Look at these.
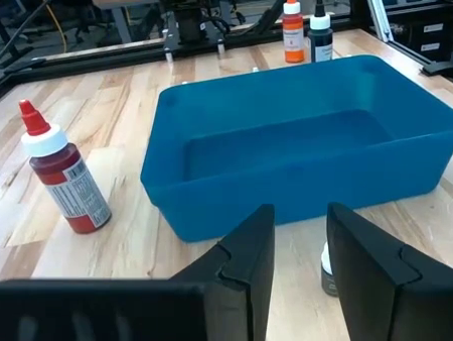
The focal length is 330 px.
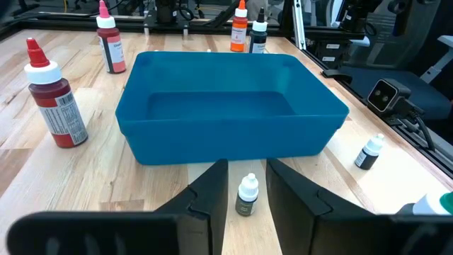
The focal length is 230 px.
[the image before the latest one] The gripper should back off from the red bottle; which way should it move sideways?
right

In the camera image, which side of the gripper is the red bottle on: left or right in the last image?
left

